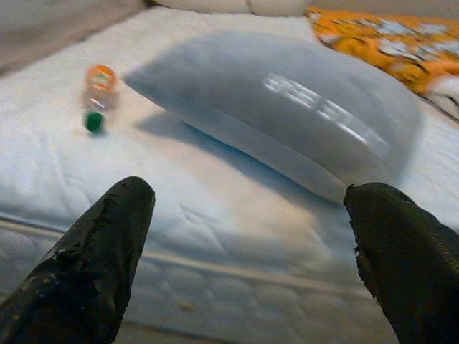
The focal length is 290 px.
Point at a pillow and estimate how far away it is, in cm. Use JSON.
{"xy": [313, 111], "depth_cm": 32.5}
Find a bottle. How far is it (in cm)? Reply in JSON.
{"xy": [101, 94], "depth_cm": 51.3}
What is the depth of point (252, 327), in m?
0.493
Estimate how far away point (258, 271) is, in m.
0.401
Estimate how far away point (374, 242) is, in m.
0.085
